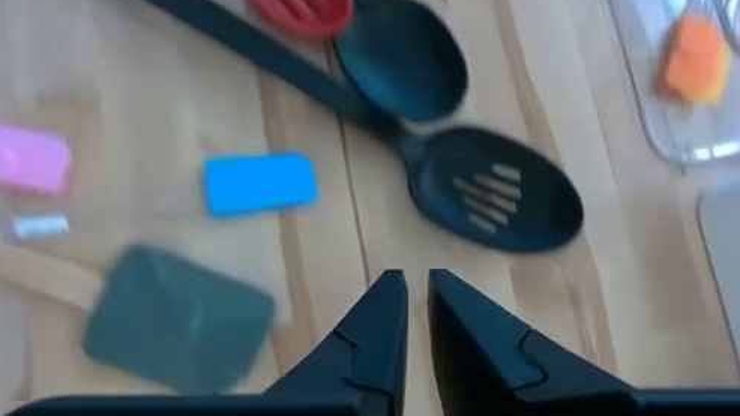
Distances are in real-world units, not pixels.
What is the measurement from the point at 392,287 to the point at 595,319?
24.9 centimetres

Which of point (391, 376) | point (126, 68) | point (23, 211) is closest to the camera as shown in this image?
point (391, 376)

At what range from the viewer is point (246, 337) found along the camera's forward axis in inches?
10.00

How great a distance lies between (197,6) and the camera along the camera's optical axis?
0.904 feet

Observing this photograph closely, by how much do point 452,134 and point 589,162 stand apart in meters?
0.099

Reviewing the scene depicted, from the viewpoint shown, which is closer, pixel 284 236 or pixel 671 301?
pixel 284 236

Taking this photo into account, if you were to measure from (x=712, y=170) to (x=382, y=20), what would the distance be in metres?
0.249

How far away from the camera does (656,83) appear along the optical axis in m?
0.340

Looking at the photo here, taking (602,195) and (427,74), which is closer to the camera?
(427,74)

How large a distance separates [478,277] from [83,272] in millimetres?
215

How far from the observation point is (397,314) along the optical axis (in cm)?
8.2

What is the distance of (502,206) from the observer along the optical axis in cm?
29.0

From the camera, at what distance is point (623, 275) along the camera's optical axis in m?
0.307

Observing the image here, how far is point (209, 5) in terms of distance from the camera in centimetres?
27.7

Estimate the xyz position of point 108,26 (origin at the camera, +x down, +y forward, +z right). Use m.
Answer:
(-0.104, 0.282, -0.150)

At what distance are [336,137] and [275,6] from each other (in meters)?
0.086

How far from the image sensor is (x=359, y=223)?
0.934ft

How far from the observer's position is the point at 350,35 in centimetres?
29.2

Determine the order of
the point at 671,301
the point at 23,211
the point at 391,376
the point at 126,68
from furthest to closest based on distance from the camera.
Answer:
the point at 671,301, the point at 126,68, the point at 23,211, the point at 391,376

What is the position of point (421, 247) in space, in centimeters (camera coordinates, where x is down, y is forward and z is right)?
(2.3, 28.8, 3.0)

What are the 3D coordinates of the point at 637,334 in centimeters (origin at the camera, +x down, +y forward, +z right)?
(7.9, 30.0, 16.7)

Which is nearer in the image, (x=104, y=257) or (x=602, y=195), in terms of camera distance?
(x=104, y=257)
